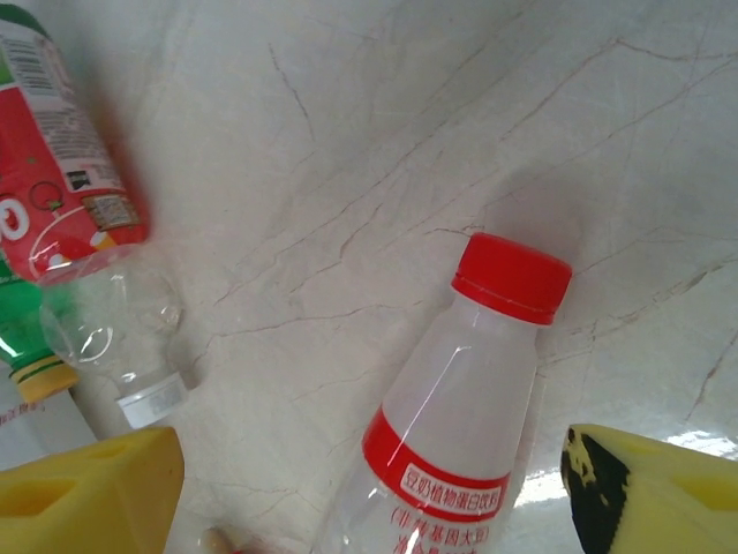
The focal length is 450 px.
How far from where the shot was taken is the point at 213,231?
0.217 meters

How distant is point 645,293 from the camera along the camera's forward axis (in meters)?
0.127

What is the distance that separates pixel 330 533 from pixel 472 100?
14.4 centimetres

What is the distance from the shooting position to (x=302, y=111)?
178 mm

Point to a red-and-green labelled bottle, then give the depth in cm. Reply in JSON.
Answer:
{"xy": [58, 173], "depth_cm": 20.0}

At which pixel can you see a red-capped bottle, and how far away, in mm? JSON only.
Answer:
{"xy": [461, 439], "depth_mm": 122}

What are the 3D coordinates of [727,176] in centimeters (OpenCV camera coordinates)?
(9.2, -2.6, 11.4)

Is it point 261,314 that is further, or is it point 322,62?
point 261,314

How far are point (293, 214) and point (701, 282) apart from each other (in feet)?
0.462

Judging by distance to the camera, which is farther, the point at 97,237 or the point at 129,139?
the point at 129,139

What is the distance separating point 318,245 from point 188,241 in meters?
0.082

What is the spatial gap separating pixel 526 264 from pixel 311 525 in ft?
0.555

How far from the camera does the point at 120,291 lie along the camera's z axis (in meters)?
0.252

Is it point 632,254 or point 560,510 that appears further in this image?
point 560,510

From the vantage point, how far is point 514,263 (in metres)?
0.118

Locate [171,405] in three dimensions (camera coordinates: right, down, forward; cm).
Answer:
(-9.4, 6.2, 22.1)

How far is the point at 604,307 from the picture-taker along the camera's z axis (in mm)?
133

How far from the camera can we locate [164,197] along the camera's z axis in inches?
9.14

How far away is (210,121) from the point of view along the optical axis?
206 millimetres
